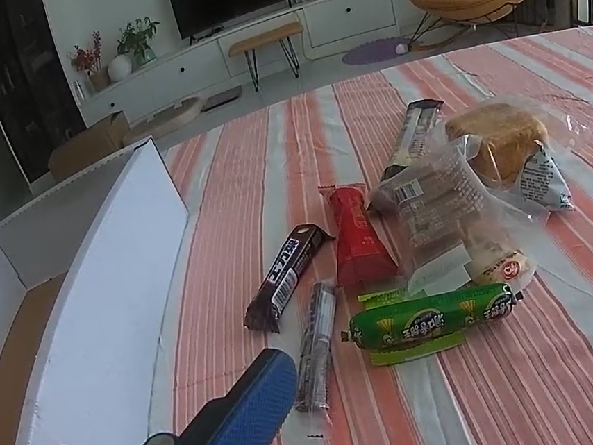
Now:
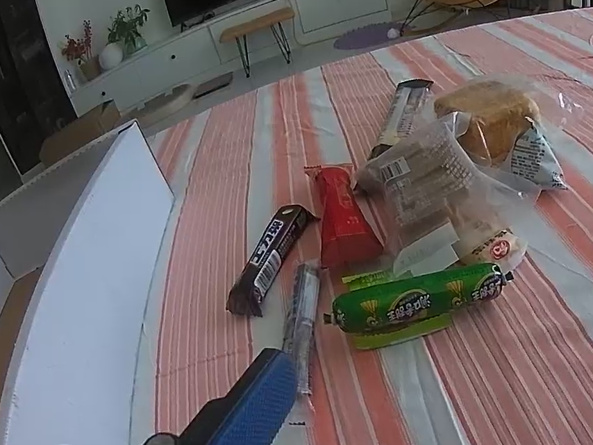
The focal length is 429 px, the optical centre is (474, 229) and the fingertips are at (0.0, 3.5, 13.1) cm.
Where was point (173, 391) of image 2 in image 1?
[191, 403]
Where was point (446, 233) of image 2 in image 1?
[459, 254]
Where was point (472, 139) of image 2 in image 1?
[483, 161]
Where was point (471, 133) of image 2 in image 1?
[481, 156]
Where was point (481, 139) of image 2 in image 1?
[491, 161]
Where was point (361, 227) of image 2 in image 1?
[375, 247]
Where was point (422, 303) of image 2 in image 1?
[436, 322]
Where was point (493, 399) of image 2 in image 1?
[504, 414]
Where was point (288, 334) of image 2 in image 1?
[305, 350]
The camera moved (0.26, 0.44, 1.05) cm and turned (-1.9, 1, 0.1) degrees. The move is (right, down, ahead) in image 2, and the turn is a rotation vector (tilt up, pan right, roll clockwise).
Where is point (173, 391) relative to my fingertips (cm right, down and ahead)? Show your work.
In image 1: (191, 403)
Lens distortion: too large to triangulate
Depth by eye ~ 21.4 cm
Right of the camera ~ -19.6 cm
Down from the camera ~ 10.6 cm
From the fingertips = (right, down, depth) - fingertips = (-19.6, 10.6, 21.4) - (0.0, 3.5, 13.1) = (-19.6, 7.1, 8.3) cm
Would the fingertips close on that exact spot? no
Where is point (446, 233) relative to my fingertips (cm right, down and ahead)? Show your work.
In image 1: (459, 254)
Lens distortion: small
Without the rotation = (459, 254) rotated by (1.9, -1, -0.1) degrees = (452, 240)
Disparity in y = 240 - 233 = 7 px, too small to triangulate
Depth by eye ~ 25.4 cm
Right of the camera = (x - centre x) * depth / focal length = (446 - 474) * 25.4 / 429 = -1.7 cm
Down from the camera = (y - centre y) * depth / focal length = (233 - 229) * 25.4 / 429 = 0.2 cm
From the fingertips = (right, down, depth) - fingertips = (-1.7, 0.2, 25.4) - (0.0, 3.5, 13.1) = (-1.7, -3.3, 12.3) cm
Would the fingertips close on that exact spot? no
